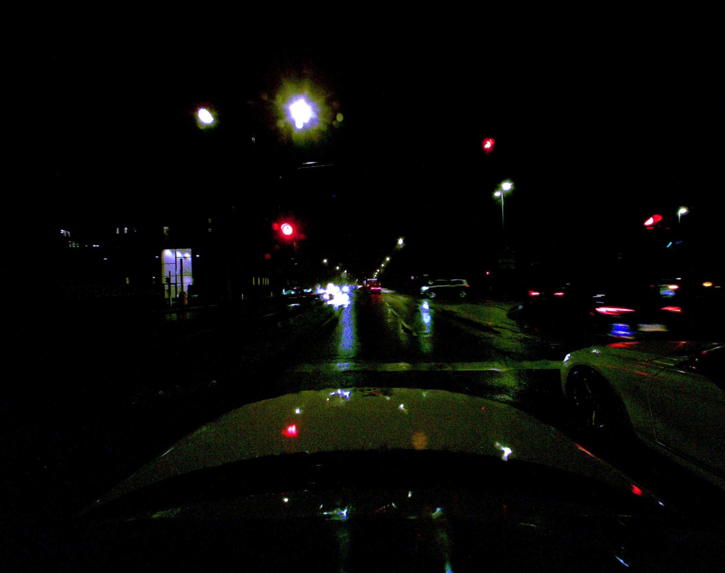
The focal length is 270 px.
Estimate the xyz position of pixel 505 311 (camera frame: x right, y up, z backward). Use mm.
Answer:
(7332, -1376, -14379)

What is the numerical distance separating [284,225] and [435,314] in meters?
8.27

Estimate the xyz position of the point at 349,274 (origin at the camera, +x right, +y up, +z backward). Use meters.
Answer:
(-2.87, 1.60, -42.31)

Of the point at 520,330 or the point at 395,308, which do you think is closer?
the point at 520,330

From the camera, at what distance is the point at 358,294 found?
42416 millimetres

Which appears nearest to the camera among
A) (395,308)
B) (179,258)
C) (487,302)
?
(395,308)

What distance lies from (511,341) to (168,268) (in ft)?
105

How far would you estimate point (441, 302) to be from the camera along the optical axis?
21390 millimetres

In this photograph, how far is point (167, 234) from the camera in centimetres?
4269

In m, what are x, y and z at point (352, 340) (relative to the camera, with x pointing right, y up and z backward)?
(-0.43, -1.56, -7.73)

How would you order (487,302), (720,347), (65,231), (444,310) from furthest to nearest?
(487,302)
(444,310)
(65,231)
(720,347)

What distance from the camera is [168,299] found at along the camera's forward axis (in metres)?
27.1

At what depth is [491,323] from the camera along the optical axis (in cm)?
1023

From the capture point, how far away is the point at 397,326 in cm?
1017

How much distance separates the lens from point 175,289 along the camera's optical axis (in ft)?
113

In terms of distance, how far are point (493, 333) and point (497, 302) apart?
12824 millimetres

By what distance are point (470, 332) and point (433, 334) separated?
1288mm

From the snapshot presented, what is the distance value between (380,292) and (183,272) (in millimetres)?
26756

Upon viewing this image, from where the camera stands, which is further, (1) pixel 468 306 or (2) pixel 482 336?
(1) pixel 468 306

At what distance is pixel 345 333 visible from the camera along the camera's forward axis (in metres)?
9.01

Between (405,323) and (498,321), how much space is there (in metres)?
3.78

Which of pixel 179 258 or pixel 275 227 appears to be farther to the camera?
pixel 179 258

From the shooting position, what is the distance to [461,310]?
14875 millimetres
